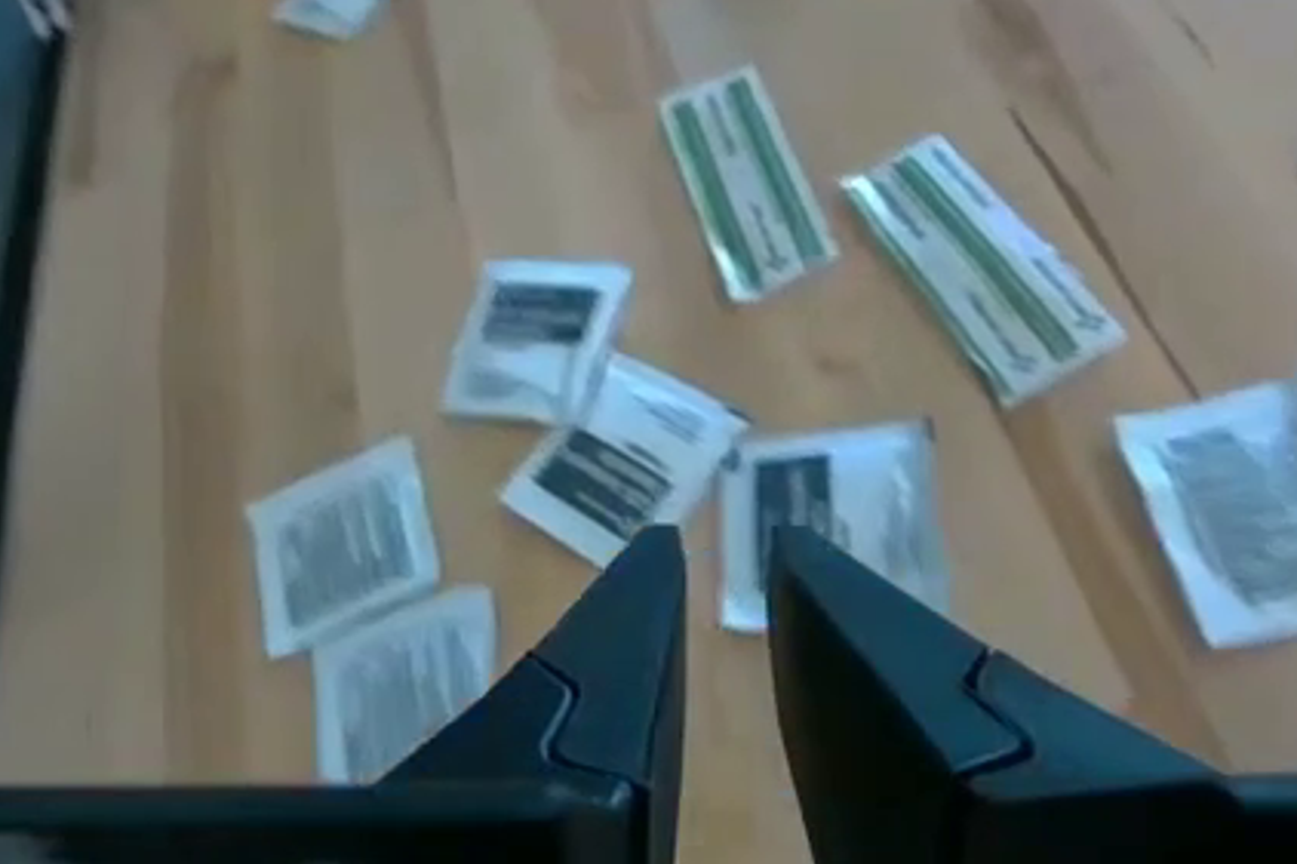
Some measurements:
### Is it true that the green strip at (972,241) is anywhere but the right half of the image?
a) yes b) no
b

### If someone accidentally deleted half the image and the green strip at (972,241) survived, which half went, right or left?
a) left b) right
a

